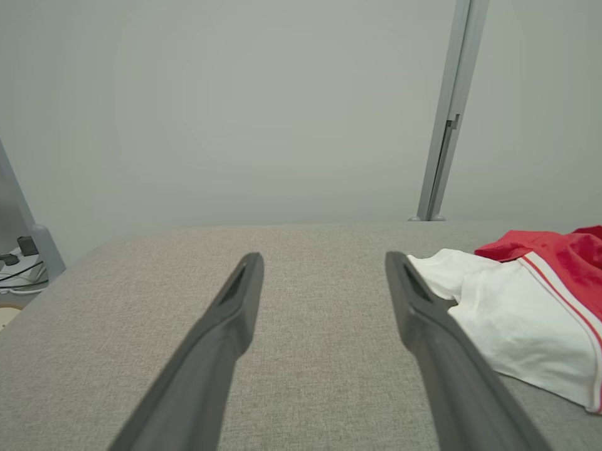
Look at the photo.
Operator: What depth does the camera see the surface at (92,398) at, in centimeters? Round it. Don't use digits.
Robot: twenty-four centimetres
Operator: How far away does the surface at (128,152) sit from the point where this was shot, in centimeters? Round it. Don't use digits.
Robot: seventy-three centimetres
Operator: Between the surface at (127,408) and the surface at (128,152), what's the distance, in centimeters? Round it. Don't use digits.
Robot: sixty-four centimetres
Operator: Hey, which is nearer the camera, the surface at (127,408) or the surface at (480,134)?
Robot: the surface at (127,408)
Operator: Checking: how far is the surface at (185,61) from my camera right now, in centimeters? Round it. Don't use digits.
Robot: sixty-five centimetres
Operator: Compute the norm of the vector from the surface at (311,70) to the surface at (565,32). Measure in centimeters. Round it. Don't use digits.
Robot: fifty-seven centimetres
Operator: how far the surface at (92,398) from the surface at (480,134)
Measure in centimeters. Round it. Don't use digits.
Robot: eighty-five centimetres
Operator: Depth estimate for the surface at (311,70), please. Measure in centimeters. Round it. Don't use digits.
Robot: sixty-six centimetres
